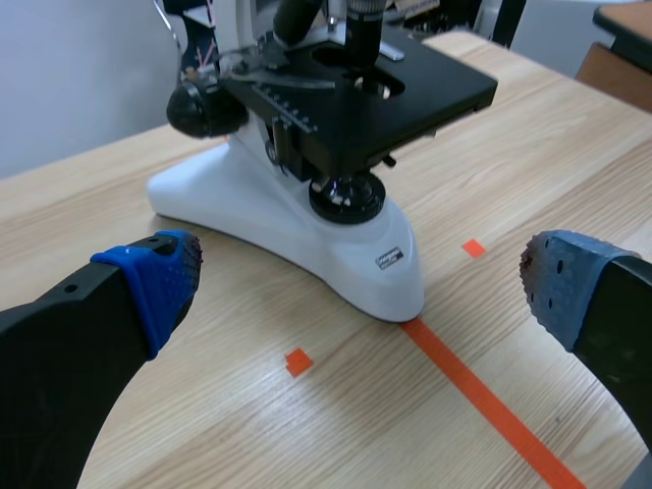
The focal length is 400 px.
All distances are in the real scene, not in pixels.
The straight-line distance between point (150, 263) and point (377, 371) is 0.263 m.
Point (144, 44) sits 1.257 m from the camera.
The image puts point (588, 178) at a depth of 0.494 m.
